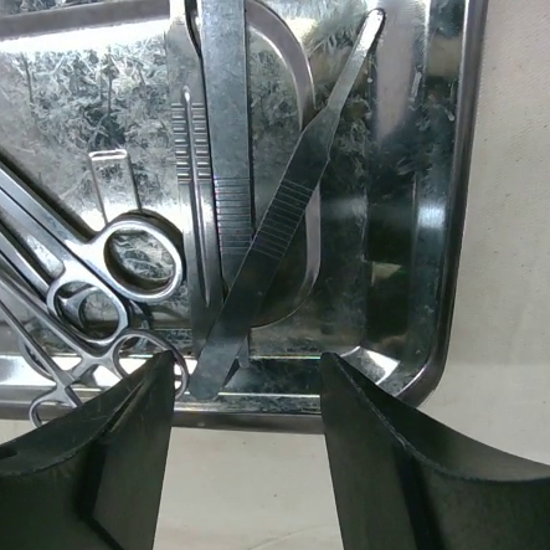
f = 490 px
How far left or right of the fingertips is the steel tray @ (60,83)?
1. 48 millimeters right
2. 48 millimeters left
2
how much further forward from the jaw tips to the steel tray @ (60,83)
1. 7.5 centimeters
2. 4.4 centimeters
2
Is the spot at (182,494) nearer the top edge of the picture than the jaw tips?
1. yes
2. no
2
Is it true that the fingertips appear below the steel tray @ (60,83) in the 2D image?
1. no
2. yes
2
